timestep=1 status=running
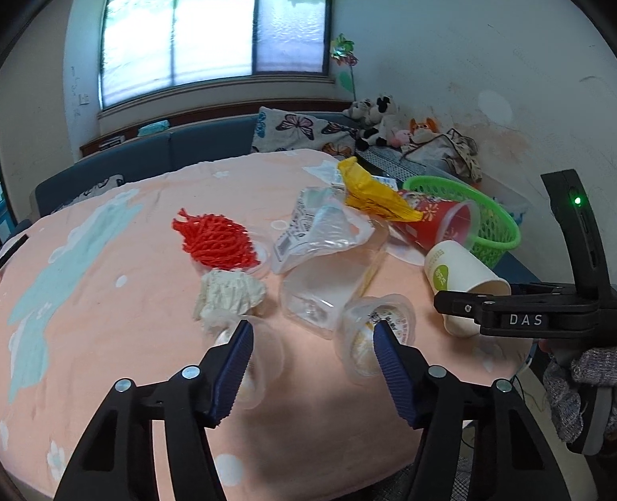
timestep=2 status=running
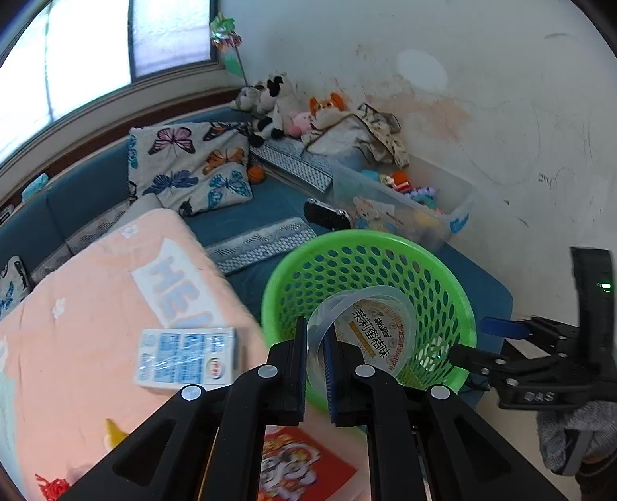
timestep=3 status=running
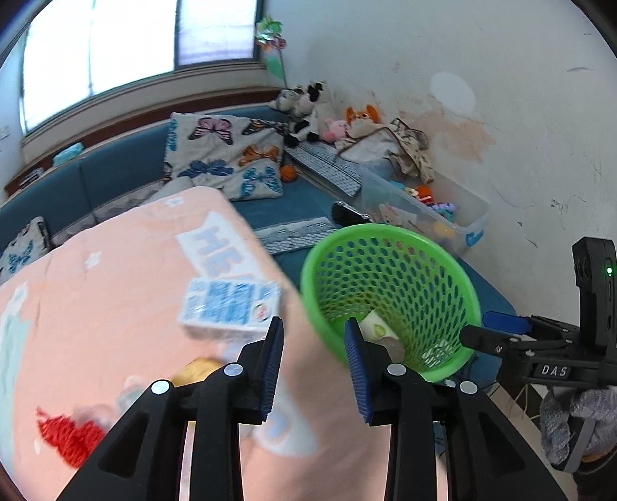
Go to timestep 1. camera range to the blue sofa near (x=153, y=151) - 106.5 centimeters.
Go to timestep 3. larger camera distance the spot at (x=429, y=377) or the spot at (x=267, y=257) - The spot at (x=267, y=257).
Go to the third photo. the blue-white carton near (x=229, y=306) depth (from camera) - 23.9 centimeters.
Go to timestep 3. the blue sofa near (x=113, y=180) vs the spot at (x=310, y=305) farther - The blue sofa near (x=113, y=180).
